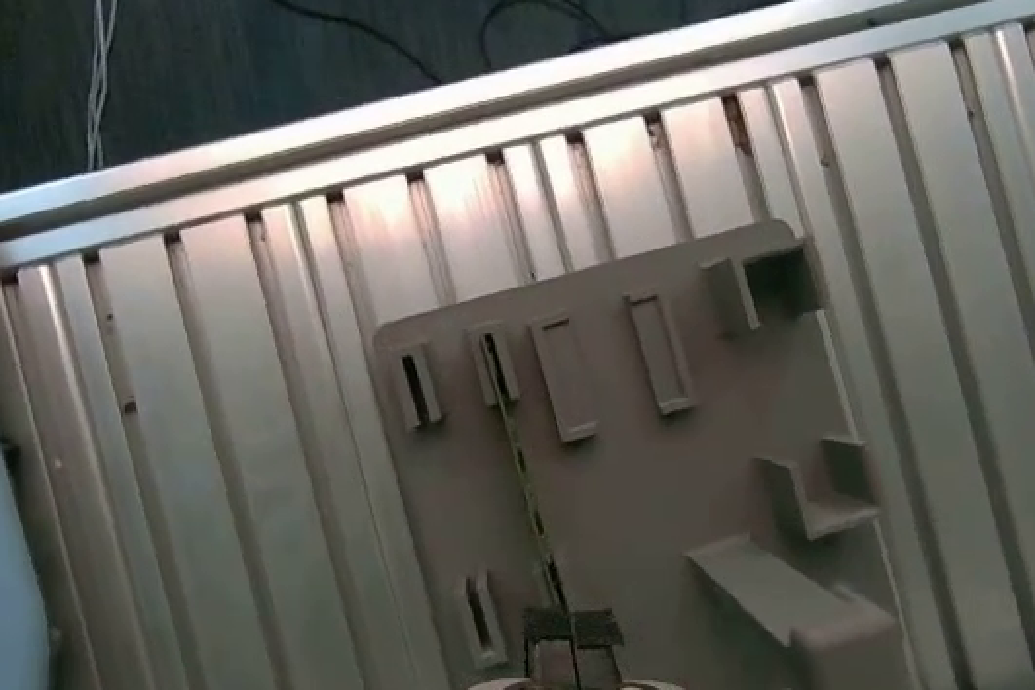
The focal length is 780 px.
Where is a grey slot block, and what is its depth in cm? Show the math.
Position in the image: (611, 345)
Edges: (424, 570), (865, 454)
Size in the image = √((865 − 424)² + (570 − 454)²) = 456 px
True size ≈ 20.6 cm
Depth = focal length × true size ÷ size in the image = 780 × 20.6 ÷ 456 = 35.2 cm
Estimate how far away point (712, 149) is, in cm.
37.8
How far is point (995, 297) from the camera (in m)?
0.380
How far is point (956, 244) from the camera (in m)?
0.380
